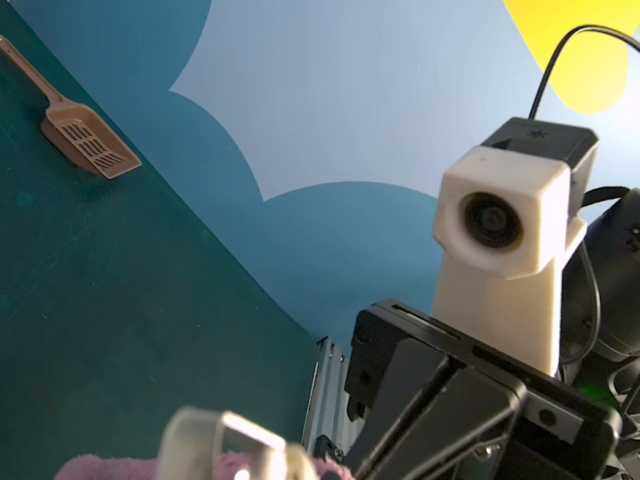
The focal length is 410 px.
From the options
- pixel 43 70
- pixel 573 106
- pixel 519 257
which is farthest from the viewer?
pixel 573 106

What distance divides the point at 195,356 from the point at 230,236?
0.839 feet

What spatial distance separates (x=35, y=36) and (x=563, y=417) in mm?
699

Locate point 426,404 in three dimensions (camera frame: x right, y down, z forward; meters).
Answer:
(0.039, 0.057, 0.151)

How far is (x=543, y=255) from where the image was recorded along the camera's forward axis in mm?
124

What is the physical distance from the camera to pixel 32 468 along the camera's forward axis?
0.270 metres

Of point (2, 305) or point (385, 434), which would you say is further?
point (2, 305)

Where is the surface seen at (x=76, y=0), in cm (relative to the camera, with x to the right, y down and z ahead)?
(-34.3, -31.3, 57.3)

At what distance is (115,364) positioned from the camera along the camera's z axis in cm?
36.5

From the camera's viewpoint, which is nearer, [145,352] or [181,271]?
[145,352]

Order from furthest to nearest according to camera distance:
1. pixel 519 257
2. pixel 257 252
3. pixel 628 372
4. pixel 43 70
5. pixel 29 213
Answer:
1. pixel 257 252
2. pixel 43 70
3. pixel 29 213
4. pixel 628 372
5. pixel 519 257

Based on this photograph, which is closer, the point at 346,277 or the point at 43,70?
the point at 43,70

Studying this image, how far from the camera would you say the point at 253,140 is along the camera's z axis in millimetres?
619

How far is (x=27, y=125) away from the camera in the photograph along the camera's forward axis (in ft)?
1.465

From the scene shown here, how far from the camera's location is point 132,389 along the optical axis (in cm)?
36.5

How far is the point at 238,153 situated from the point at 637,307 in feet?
1.754

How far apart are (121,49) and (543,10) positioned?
1.870 ft

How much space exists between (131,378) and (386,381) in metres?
0.298

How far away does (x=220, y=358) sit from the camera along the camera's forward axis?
47.9 centimetres

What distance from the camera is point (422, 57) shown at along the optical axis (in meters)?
0.560

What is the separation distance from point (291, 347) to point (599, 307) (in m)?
0.468

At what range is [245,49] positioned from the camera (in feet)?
1.892

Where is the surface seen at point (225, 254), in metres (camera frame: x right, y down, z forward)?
(-0.144, 0.022, 0.616)
